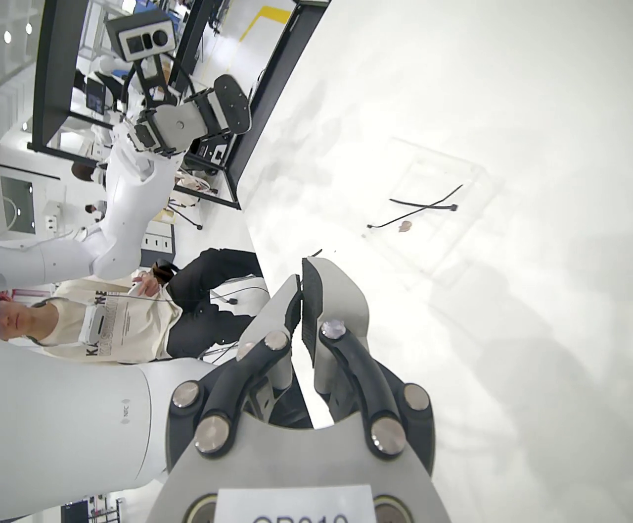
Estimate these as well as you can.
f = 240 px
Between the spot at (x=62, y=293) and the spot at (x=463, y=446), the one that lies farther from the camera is the spot at (x=62, y=293).
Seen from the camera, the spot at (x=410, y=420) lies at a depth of 6cm.
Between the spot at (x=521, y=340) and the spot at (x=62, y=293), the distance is 130cm.
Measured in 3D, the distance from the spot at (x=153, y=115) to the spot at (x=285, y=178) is 21cm.
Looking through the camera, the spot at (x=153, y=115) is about 26cm away.
